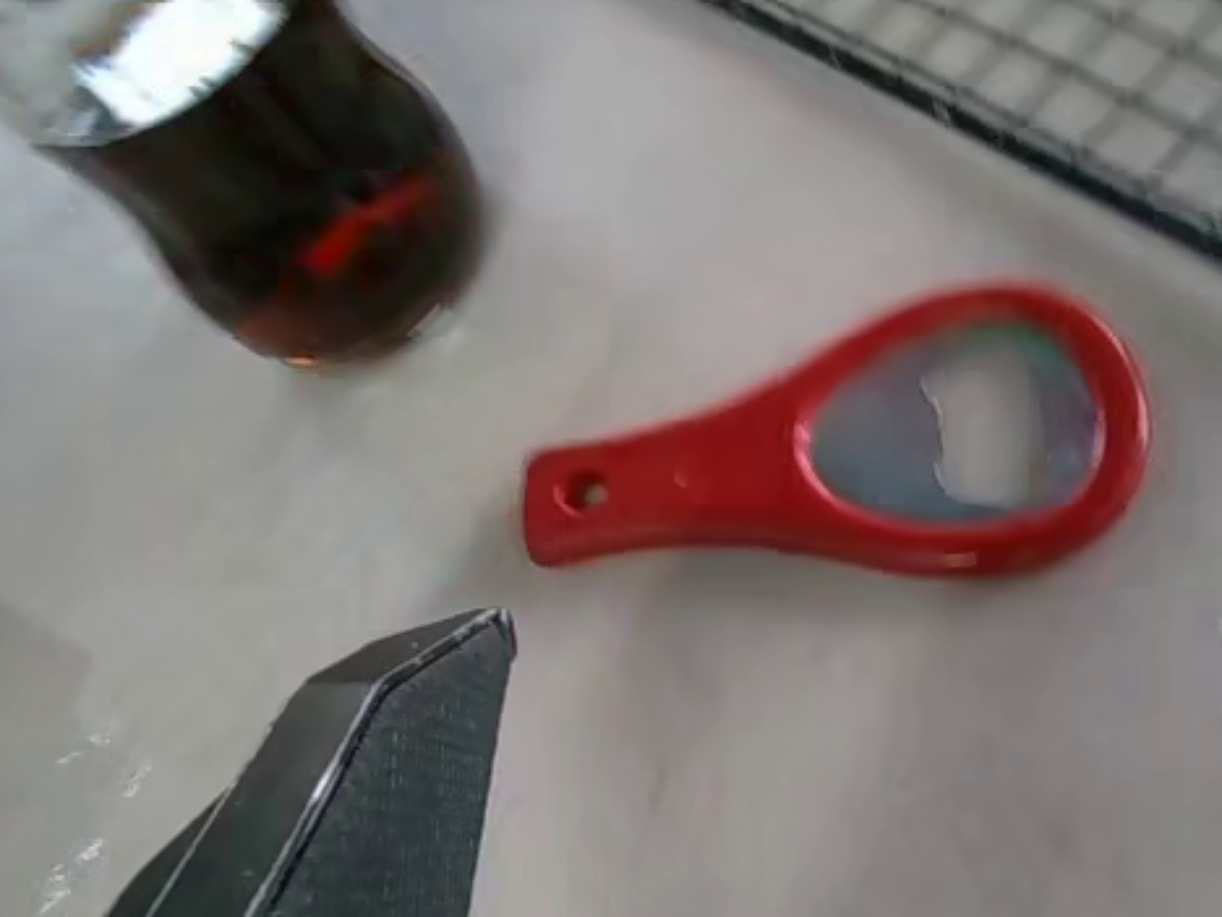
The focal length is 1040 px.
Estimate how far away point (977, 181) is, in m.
0.164
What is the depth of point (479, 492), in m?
0.169
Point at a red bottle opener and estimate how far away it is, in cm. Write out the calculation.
Pixel: (821, 461)
Edges: (646, 429), (1147, 429)
Size in pixels = 1147 - 646 = 501 px
Actual size ≈ 7.2 cm
Depth = focal length · actual size / size in pixels = 1040 · 7.2 / 501 = 14.9 cm
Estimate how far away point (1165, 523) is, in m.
0.135
